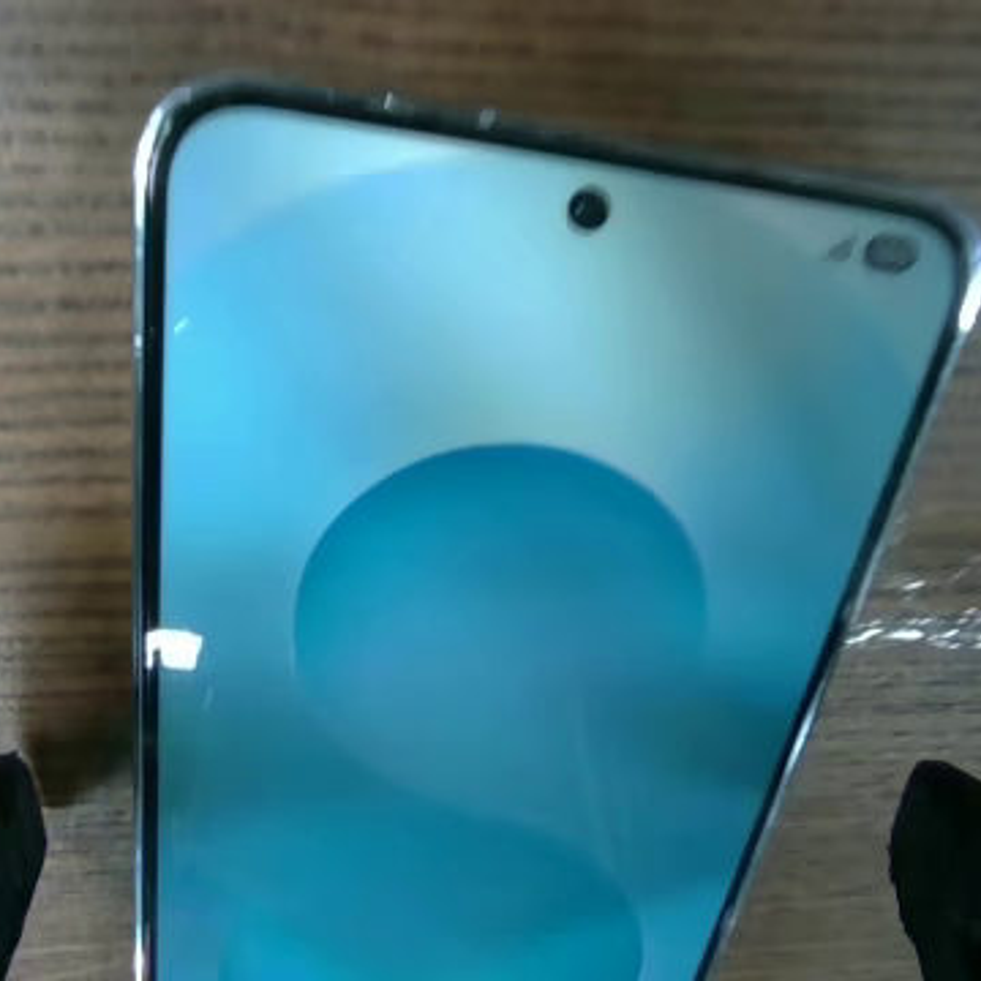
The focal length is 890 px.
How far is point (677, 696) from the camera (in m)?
0.098
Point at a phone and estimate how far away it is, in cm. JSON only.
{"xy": [543, 363], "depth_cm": 8.1}
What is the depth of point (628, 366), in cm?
8.2
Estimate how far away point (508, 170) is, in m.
0.075
